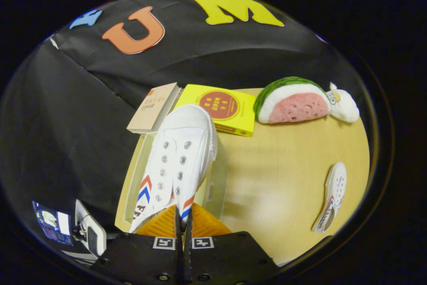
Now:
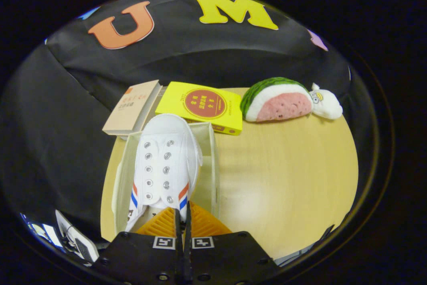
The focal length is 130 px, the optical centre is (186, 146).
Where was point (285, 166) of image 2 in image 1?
[295, 174]
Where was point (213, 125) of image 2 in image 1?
[224, 126]
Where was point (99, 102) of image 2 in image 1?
[125, 102]
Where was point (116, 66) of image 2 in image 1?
[138, 69]
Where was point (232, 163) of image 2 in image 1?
[241, 165]
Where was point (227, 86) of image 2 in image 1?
[242, 86]
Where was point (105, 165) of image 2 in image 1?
[130, 160]
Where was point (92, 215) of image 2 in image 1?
[111, 205]
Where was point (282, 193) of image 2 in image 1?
[286, 204]
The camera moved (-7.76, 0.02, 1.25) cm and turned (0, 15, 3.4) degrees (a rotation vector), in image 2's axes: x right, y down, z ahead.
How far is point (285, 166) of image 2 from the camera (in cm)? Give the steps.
Match in image 1: (295, 174)
Lens distortion: too large to triangulate
Depth by eye ~ 31.2 cm
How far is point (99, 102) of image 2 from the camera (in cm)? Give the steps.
Match in image 1: (125, 102)
Lens distortion: too large to triangulate
Depth by eye ~ 65.9 cm
